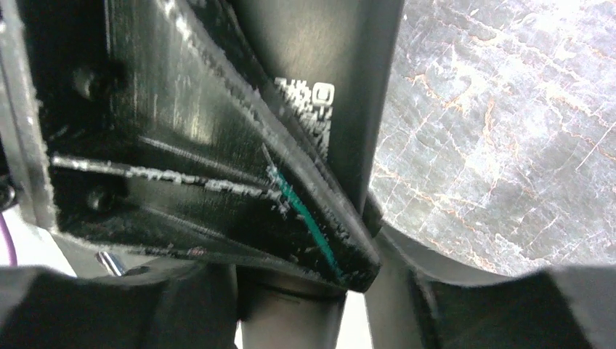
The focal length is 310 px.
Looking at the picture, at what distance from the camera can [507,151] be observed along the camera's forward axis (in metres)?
0.22

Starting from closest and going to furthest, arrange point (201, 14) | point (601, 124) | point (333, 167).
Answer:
point (201, 14) < point (333, 167) < point (601, 124)

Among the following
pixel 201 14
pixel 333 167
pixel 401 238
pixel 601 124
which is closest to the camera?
pixel 201 14

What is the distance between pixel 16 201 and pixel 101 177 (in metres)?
0.02

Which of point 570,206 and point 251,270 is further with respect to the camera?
point 570,206

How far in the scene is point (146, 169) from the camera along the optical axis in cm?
6.9

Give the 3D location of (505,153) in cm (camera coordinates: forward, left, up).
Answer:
(22.1, -14.1, 1.6)

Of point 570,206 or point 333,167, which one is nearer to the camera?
point 333,167

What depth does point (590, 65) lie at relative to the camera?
202mm

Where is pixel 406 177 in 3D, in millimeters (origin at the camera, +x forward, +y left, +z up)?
(241, -77, -1)

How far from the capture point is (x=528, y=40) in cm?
21.0

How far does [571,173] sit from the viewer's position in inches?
8.31

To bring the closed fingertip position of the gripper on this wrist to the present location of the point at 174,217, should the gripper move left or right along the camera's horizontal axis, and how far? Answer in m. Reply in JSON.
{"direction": "left", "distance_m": 0.034}

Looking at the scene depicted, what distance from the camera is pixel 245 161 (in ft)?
0.24

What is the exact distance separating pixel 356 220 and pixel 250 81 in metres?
0.04

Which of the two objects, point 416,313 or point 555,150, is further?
point 555,150

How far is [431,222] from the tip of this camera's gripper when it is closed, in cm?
13.3

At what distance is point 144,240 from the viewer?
78mm

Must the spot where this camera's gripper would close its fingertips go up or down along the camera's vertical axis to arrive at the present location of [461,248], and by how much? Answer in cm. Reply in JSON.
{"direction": "down", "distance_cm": 3.8}

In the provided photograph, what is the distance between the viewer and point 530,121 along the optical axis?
0.703ft

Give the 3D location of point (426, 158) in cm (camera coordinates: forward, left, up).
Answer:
(23.5, -9.0, 1.3)

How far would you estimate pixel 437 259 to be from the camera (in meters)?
0.08

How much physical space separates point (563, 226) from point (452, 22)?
16.2 centimetres

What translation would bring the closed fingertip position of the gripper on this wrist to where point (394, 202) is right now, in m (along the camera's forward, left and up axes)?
(0.095, -0.070, -0.004)

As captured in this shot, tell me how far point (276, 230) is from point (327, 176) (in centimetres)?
2.0
